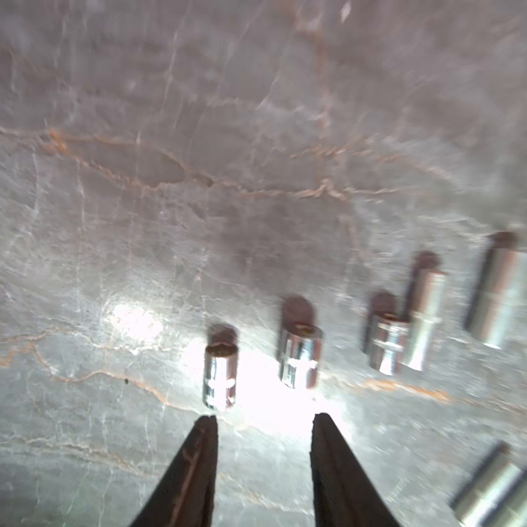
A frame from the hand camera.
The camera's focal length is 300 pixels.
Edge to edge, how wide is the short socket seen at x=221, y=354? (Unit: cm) 1.5 cm
